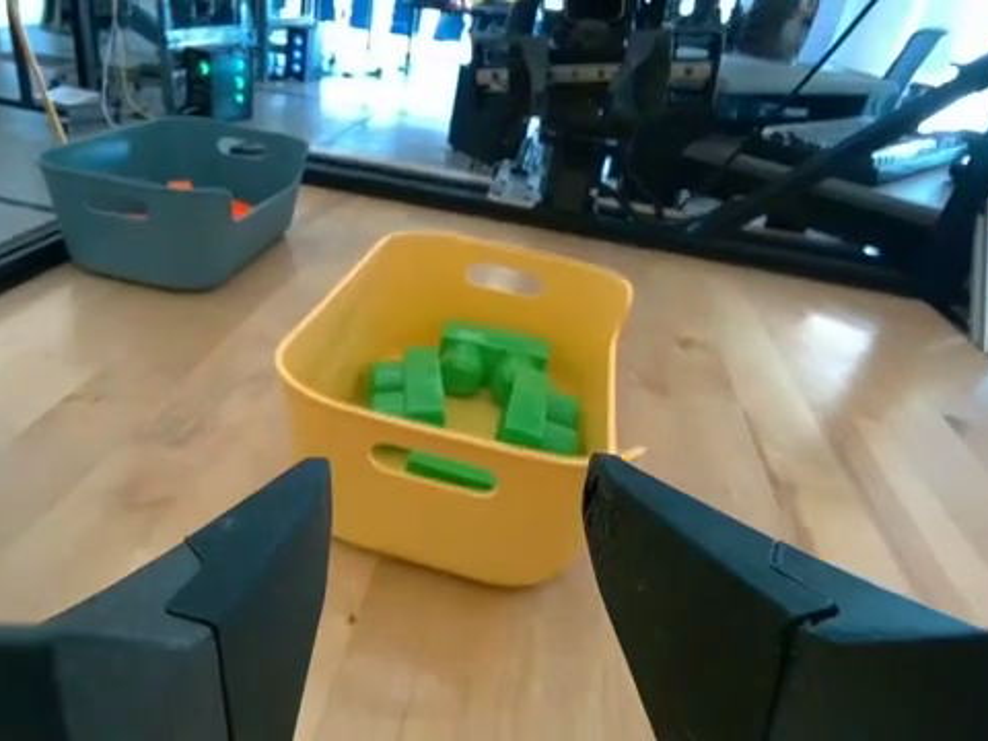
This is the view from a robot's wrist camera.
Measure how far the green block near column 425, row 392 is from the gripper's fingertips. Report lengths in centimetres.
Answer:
22.7 cm
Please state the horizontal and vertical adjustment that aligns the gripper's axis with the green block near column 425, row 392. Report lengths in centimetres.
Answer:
0.3 cm to the right / 6.6 cm down
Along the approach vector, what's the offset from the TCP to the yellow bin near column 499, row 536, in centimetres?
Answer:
12.1 cm
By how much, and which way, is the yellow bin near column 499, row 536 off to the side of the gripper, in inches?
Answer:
1.1 in to the right
